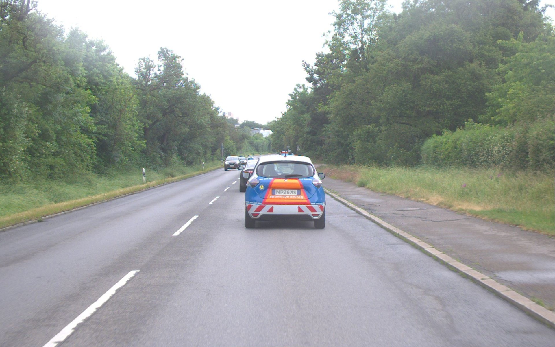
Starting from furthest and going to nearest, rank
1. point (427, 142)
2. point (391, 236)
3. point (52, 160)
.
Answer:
point (427, 142)
point (52, 160)
point (391, 236)

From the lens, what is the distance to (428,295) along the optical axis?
1092 centimetres

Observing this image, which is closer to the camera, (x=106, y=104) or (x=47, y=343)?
(x=47, y=343)

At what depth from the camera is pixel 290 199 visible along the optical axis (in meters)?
19.8

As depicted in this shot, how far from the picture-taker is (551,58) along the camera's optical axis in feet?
119

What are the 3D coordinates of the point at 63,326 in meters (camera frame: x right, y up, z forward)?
(-1.92, -1.41, 8.96)

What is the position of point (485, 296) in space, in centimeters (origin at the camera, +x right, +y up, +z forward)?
(232, -138, 1093)

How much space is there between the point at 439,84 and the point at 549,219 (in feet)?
97.2

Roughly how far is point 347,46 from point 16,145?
42.9 meters

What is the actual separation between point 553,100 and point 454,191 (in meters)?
5.22

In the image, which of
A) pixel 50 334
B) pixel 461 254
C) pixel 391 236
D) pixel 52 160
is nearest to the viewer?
pixel 50 334

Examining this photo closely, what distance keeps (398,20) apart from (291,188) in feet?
193

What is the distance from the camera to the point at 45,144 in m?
44.0

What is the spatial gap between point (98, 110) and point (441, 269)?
45650 mm

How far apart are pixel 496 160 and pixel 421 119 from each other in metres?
14.3

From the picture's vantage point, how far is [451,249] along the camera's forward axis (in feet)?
50.5

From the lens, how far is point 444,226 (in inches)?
786

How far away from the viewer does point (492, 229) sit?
60.6 feet

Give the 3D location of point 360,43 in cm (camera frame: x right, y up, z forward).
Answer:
(653, 976, 7676)

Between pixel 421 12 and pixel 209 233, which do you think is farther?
pixel 421 12

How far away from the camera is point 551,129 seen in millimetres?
29755

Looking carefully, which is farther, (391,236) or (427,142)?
(427,142)

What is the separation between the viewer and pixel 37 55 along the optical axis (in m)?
36.2
